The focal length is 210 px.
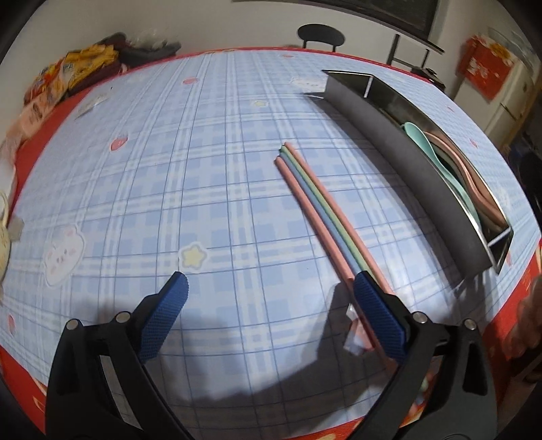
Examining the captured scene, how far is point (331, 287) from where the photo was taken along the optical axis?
0.12 metres

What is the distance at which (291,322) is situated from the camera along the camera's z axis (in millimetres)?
109

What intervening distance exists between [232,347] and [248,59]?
452mm

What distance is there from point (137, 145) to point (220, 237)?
0.15m

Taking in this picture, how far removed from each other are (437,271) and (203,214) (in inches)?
7.51

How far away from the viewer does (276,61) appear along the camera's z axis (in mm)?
327

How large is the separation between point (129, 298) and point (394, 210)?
8.37 inches

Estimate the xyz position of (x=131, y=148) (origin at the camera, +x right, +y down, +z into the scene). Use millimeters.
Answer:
(-150, -74, 179)

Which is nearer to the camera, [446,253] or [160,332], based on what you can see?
[160,332]

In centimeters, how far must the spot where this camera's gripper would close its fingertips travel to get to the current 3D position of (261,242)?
2.0

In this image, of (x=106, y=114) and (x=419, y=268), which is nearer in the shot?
(x=419, y=268)

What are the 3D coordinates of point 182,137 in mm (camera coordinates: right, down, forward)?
(-89, -80, 186)

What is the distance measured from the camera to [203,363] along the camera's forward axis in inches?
3.66

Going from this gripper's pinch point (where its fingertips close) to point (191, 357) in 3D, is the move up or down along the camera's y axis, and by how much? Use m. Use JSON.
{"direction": "down", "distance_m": 0.046}

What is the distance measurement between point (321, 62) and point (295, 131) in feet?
0.97

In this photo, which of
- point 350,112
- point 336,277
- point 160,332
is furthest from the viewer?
point 350,112

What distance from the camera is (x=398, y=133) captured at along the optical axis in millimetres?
153

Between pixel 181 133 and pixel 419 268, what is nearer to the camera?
pixel 419 268

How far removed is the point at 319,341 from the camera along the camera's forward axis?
104 mm

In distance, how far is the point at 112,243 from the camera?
125 millimetres

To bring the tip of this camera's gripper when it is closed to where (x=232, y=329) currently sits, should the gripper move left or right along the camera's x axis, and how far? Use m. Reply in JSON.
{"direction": "left", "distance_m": 0.021}

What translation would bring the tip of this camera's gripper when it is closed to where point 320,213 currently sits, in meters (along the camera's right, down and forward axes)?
(0.035, -0.037, 0.015)

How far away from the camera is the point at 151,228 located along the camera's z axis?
5.29 inches

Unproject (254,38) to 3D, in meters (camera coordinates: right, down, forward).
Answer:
(-0.094, -1.007, 0.853)

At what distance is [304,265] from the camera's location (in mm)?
128

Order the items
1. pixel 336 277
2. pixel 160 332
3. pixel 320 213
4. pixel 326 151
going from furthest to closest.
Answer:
pixel 326 151 → pixel 320 213 → pixel 336 277 → pixel 160 332

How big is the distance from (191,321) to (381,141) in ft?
0.74
